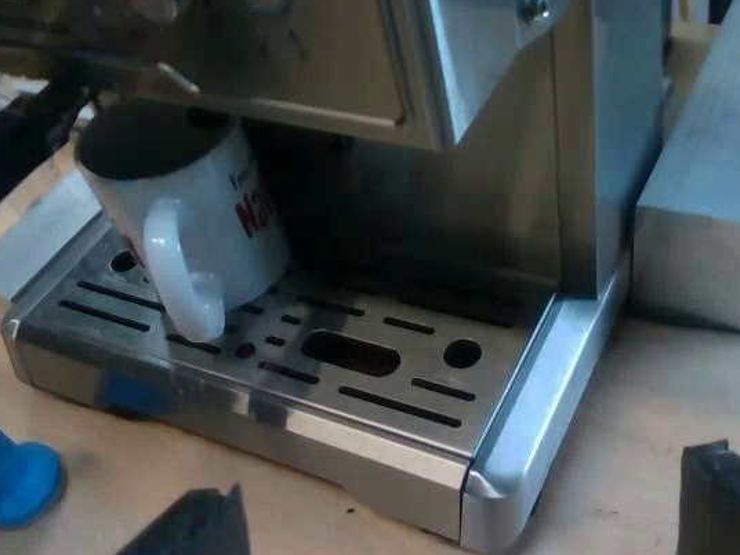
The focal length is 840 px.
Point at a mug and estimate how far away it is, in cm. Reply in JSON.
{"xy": [191, 222], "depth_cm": 41.2}
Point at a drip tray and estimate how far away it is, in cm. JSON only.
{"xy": [384, 409], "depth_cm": 40.9}
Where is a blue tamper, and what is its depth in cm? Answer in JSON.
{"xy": [11, 478], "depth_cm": 45.5}
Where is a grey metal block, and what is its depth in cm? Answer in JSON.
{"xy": [736, 174], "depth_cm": 44.2}
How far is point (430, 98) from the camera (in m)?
0.24
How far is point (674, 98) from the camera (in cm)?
52.4
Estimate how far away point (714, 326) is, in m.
0.48
